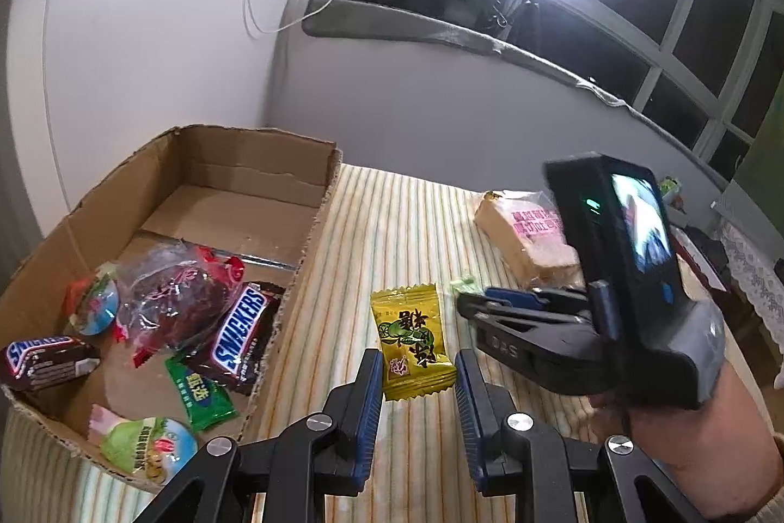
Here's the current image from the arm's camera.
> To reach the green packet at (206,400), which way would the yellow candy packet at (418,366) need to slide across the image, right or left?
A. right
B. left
B
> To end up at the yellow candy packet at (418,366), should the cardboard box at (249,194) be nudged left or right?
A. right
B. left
A
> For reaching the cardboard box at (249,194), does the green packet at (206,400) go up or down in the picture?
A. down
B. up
B
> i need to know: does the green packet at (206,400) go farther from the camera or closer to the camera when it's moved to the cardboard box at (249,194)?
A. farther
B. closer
A
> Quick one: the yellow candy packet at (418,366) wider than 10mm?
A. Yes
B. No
A
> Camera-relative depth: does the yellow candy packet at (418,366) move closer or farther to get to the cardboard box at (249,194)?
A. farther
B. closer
A
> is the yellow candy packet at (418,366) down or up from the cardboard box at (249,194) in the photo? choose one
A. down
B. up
A
